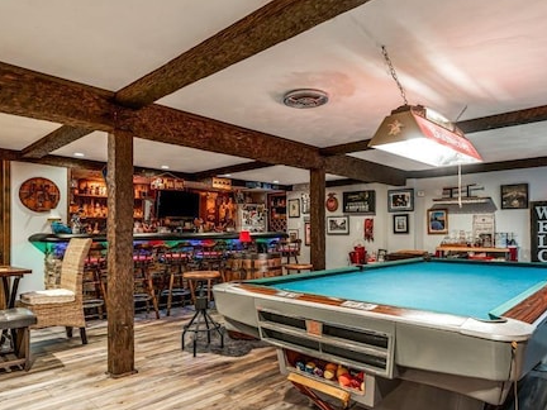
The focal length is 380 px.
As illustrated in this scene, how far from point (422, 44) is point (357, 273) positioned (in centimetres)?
201

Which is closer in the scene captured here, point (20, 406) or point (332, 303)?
point (332, 303)

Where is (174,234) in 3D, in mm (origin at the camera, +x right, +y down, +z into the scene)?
(-1625, 504, 6354)

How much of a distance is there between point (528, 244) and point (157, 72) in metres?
6.43

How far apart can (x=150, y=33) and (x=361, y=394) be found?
7.96 feet

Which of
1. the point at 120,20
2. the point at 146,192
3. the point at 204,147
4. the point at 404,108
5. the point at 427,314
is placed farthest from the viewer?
the point at 146,192

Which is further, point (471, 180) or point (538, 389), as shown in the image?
point (471, 180)

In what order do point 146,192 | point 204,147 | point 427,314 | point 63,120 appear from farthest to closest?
point 146,192
point 204,147
point 63,120
point 427,314

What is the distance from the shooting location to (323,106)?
3724 millimetres

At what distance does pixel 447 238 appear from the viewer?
7253 mm

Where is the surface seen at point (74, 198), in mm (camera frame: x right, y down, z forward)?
(-3744, -113, 7420)

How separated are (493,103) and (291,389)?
3.16 metres

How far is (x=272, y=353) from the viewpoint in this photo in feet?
12.6

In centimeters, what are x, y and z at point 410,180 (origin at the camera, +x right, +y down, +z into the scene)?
(291, -51, 786)

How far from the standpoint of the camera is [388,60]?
8.74 feet

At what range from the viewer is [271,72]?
2957 mm

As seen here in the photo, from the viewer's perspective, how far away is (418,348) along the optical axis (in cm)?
160

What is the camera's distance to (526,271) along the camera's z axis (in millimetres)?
3641

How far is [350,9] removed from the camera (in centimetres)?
186

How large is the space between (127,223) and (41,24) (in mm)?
1623

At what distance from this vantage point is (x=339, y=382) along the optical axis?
203 cm

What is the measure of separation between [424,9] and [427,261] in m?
3.31

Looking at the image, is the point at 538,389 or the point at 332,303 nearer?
the point at 332,303
